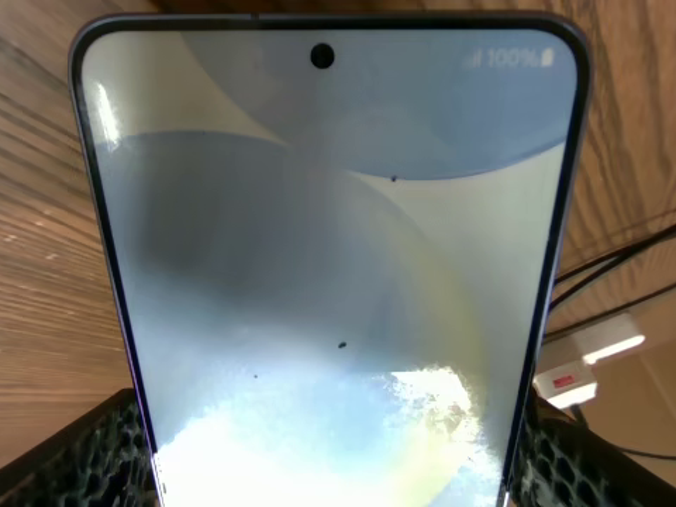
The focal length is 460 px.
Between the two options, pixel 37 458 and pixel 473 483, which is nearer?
pixel 37 458

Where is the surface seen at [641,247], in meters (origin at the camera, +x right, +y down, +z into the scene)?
(0.173, -0.004, 0.258)

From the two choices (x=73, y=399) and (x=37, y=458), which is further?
(x=73, y=399)

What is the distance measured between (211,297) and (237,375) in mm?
16

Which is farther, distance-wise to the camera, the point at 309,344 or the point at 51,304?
the point at 51,304

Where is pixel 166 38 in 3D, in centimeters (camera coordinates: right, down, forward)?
(-2.5, -3.1, 6.7)

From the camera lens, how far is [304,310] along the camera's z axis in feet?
0.26

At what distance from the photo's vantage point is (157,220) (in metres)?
0.08

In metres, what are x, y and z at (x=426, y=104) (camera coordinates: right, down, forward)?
(0.013, -0.022, 0.068)

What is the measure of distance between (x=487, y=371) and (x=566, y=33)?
0.184 ft

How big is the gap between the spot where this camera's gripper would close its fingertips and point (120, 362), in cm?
15.4

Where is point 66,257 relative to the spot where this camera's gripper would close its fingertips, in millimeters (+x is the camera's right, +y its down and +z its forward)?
(-79, -33, 39)

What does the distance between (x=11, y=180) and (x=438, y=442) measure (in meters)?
0.11

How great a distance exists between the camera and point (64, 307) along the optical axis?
0.16 m

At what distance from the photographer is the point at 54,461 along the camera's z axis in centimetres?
6.4

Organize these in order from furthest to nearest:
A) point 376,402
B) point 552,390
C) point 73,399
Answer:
point 552,390, point 73,399, point 376,402

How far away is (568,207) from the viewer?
7.1 cm

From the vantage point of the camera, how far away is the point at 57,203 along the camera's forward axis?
0.12 m

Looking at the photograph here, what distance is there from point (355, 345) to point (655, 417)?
2.760 ft

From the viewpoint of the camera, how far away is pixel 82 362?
0.657 feet

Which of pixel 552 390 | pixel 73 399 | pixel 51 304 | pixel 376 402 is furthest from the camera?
pixel 552 390

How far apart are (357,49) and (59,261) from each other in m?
0.12

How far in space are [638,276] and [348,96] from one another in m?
0.34

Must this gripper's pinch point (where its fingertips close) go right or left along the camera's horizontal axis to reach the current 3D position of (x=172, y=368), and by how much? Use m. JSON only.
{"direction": "left", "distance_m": 0.031}

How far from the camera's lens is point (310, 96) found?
68mm

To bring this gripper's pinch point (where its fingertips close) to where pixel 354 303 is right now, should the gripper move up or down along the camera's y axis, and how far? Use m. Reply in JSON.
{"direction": "up", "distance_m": 0.025}

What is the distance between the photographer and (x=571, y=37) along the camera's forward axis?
0.06 metres
